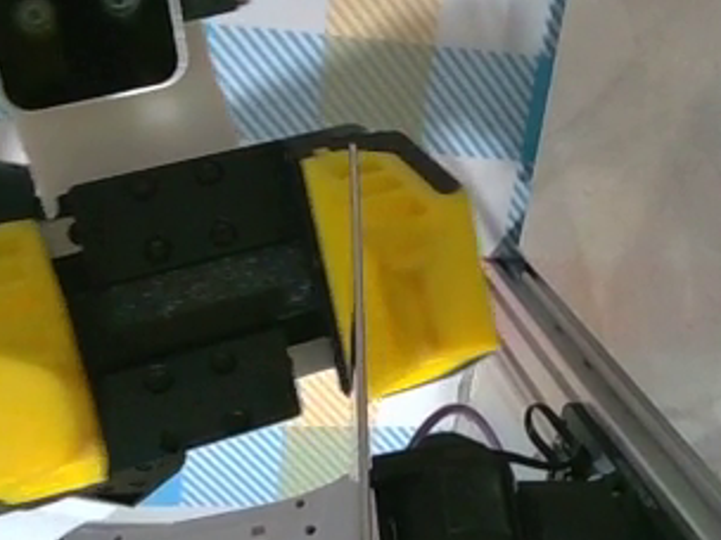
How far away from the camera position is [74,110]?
0.223 m

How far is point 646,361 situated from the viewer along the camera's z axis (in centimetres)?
52.6

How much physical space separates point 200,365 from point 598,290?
16.33 inches

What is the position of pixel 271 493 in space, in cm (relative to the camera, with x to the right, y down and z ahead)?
(-7.9, 19.9, 82.6)

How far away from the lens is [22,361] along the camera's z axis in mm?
149

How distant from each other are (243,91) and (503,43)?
210 mm

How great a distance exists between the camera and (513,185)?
2.591 ft

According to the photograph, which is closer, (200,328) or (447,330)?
(447,330)

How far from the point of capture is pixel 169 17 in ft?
0.691

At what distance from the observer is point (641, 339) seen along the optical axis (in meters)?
0.534

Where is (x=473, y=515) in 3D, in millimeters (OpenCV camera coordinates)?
(58, 128, 483)

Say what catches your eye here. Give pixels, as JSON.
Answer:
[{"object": "card", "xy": [359, 394]}]

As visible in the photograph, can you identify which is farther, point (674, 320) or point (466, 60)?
point (466, 60)

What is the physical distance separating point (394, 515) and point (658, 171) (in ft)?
0.787

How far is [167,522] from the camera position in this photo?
1.629ft

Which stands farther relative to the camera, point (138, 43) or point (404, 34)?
point (404, 34)

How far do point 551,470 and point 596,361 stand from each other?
7.7 centimetres

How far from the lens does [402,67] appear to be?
2.409 feet
